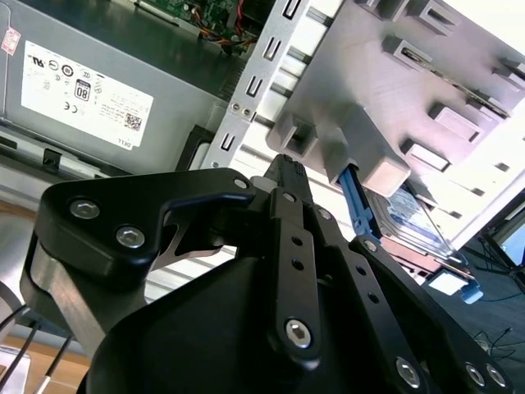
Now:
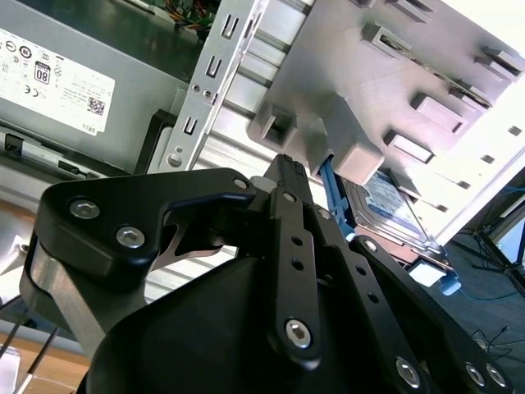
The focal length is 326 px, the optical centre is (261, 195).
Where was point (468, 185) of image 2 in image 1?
[482, 192]
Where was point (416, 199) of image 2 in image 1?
[433, 207]
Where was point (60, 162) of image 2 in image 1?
[96, 176]
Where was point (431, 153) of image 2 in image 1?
[447, 162]
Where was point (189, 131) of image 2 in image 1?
[225, 147]
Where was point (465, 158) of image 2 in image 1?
[480, 166]
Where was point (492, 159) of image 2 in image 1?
[507, 167]
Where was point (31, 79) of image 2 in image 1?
[71, 96]
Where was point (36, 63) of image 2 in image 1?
[77, 81]
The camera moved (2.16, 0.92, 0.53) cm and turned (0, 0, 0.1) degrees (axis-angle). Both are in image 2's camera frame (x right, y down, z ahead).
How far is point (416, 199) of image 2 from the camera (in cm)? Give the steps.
Match in image 1: (433, 207)
Lens distortion: small
Without the rotation = (433, 207) rotated by (0, 0, -0.1) degrees = (433, 207)
Shift in x = 433 − 416 = 17 px
Pixels from centre = 433 − 261 = 172 px
Depth = (focal length × move right − pixels from centre × move ahead) ÷ shift = (326 × 2.16 − 172 × 0.53) ÷ 17 = (704.16 − 91.16) ÷ 17 = 613 ÷ 17 = 36.1 cm
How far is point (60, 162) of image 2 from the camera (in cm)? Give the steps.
Match in image 1: (96, 176)
Lens distortion: small
Without the rotation = (96, 176) rotated by (0, 0, -0.1) degrees = (96, 176)
Shift in x = 96 − 60 = 36 px
Pixels from centre = 96 − 261 = -165 px
Depth = (focal length × move right − pixels from centre × move ahead) ÷ shift = (326 × 2.16 − (-165) × 0.53) ÷ 36 = (704.16 − (-87.45)) ÷ 36 = 791.61 ÷ 36 = 22.0 cm
